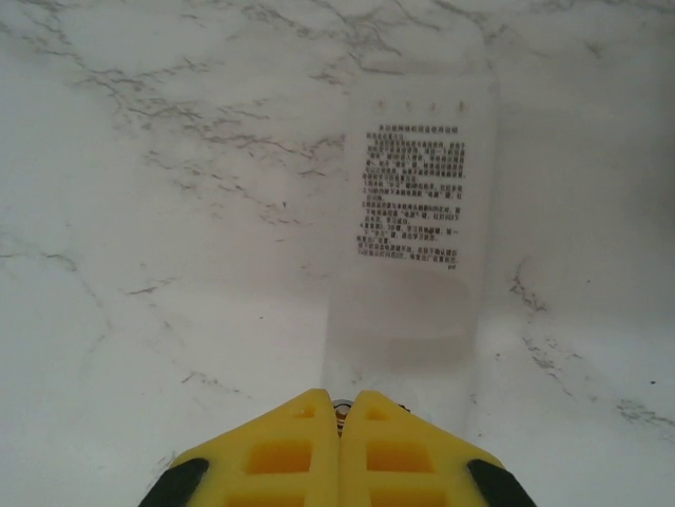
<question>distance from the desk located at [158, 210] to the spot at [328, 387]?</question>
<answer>9.8 cm</answer>
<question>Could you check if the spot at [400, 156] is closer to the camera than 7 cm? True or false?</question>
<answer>false</answer>
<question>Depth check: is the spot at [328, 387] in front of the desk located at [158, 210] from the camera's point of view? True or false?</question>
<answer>true</answer>
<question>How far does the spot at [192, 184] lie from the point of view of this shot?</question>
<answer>16.5 cm</answer>
